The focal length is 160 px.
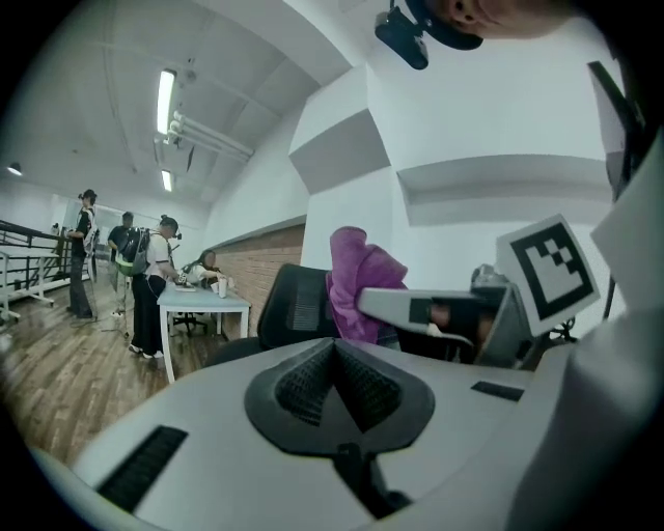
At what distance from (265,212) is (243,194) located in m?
0.932

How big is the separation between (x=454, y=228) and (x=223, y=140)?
9.466 ft

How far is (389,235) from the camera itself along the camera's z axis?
0.449 m

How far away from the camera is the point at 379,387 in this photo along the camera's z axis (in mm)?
61

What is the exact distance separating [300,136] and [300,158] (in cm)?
11.9

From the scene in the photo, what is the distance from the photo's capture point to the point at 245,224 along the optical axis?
1484mm

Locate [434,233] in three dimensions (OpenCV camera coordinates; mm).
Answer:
(398, -115, 536)

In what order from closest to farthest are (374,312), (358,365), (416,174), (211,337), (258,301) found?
1. (358,365)
2. (374,312)
3. (416,174)
4. (258,301)
5. (211,337)

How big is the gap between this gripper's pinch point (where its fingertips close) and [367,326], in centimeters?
5.7

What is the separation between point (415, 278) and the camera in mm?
563

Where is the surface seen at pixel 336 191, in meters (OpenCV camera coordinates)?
(0.023, -0.307, 0.626)

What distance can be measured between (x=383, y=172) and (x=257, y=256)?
55.31 inches

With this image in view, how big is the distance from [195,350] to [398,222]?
2520 millimetres

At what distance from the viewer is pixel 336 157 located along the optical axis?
0.542m

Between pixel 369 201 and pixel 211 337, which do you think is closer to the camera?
pixel 369 201

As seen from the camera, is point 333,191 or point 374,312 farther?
point 333,191

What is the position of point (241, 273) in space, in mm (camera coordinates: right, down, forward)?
(-1109, 122, 1764)

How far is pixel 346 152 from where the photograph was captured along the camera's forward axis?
51.4 centimetres

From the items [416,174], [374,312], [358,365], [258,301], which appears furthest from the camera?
[258,301]

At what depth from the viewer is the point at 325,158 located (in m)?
0.569

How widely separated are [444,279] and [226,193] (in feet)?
11.618

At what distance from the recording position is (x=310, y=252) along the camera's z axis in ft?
2.216

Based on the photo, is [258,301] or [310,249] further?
[258,301]

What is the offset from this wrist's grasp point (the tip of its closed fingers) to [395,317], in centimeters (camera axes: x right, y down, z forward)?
(4.4, -0.9, 0.7)

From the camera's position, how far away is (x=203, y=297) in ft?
4.530

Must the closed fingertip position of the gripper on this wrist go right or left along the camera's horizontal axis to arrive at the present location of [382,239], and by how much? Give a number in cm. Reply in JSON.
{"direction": "right", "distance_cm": 14.9}

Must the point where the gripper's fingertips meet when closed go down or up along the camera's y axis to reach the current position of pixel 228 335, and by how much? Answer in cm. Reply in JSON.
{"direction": "down", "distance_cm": 95.9}
